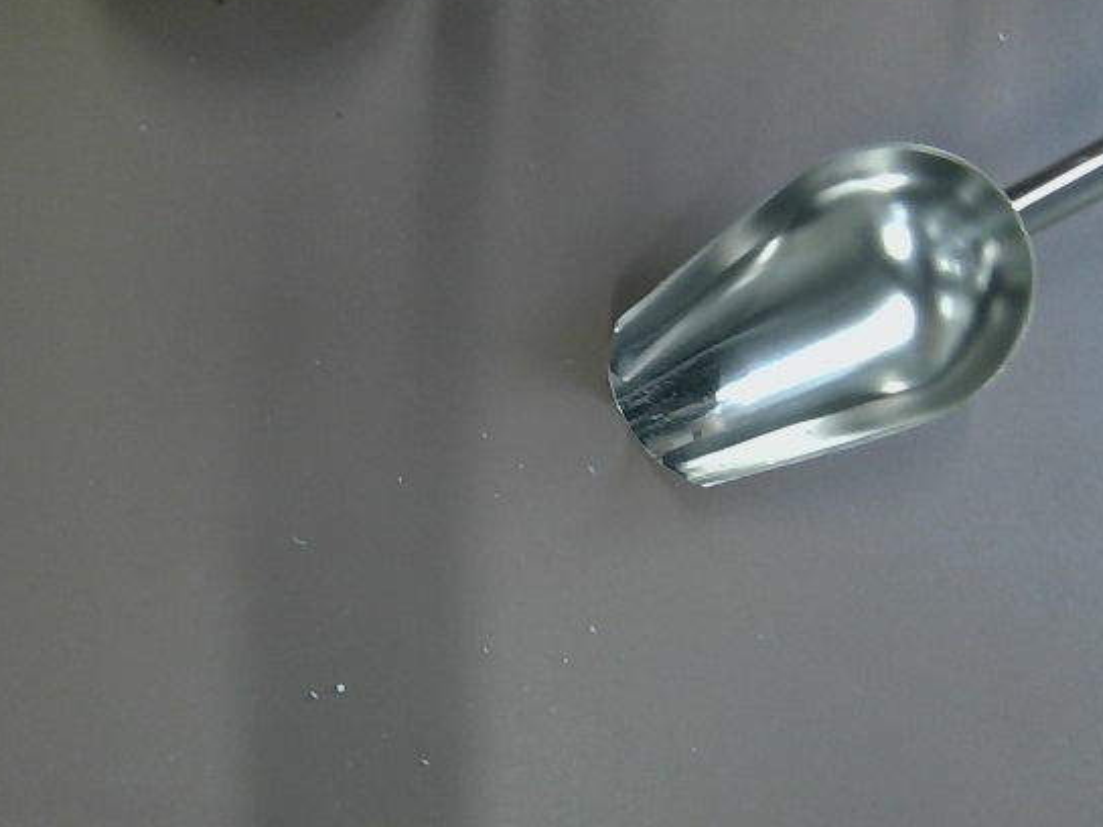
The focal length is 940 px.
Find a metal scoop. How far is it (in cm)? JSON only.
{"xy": [822, 311], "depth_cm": 33.8}
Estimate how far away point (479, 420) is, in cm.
36.7
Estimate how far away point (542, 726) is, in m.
0.369
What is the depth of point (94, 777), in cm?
37.8
